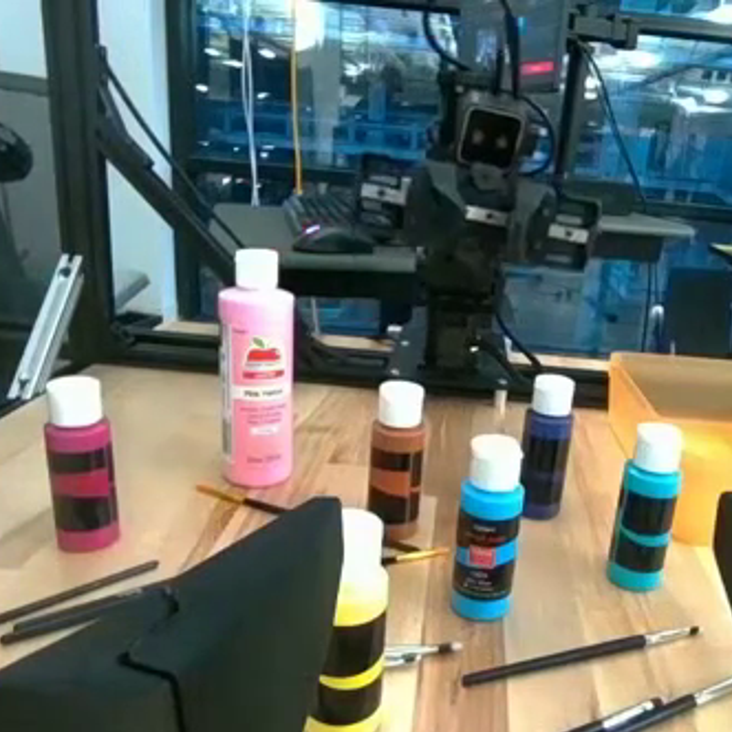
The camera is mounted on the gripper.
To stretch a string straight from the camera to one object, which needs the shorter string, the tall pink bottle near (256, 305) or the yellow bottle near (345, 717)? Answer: The yellow bottle.
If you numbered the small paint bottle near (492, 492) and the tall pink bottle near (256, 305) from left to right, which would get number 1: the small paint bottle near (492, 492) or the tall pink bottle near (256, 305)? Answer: The tall pink bottle.
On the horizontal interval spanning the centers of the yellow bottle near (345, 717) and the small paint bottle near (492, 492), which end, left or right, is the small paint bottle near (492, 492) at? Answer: Right.
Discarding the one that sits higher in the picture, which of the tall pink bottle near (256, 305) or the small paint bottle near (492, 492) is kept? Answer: The small paint bottle.
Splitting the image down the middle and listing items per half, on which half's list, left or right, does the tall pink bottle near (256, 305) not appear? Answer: Right.
